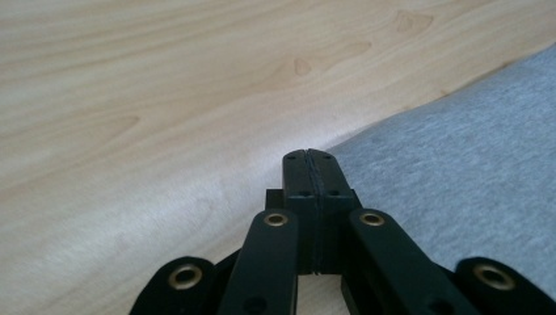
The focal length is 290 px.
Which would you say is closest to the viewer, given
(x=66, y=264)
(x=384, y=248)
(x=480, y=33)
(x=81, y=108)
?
(x=384, y=248)

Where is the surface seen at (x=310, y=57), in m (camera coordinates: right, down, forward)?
(0.022, -0.068, 0.193)

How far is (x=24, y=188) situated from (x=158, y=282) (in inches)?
4.92

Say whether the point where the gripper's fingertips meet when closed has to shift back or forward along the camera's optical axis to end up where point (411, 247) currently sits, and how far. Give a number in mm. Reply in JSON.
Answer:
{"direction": "back", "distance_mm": 50}

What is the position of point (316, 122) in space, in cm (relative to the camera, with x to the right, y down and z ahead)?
(2.3, -2.1, 16.9)

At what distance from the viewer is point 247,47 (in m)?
0.191

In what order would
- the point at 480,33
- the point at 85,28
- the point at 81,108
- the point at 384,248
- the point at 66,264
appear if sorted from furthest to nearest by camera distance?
1. the point at 480,33
2. the point at 85,28
3. the point at 81,108
4. the point at 66,264
5. the point at 384,248

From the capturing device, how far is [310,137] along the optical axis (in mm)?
164

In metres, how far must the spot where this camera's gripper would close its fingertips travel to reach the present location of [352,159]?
0.032

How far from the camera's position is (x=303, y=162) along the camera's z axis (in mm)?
112

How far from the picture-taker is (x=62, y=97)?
160 mm

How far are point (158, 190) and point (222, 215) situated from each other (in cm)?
3.5

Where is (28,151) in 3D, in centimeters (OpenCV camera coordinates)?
(-12.8, -0.3, 14.4)

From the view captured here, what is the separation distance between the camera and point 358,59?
0.643 ft

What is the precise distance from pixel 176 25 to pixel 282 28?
7.3 centimetres

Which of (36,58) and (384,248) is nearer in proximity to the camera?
(384,248)

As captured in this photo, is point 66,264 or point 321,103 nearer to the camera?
point 66,264

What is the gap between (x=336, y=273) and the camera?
0.083 metres

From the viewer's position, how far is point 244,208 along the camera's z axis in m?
0.142

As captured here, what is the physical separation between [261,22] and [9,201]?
0.584ft

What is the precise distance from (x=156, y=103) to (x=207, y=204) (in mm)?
69

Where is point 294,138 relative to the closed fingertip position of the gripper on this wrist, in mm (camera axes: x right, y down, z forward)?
(0, -19, 50)

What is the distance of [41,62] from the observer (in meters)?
0.169

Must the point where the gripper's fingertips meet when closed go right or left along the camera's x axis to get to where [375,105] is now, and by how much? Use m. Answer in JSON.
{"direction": "right", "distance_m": 0.052}

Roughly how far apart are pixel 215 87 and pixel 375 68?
0.108 metres

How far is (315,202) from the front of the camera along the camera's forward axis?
0.273 feet
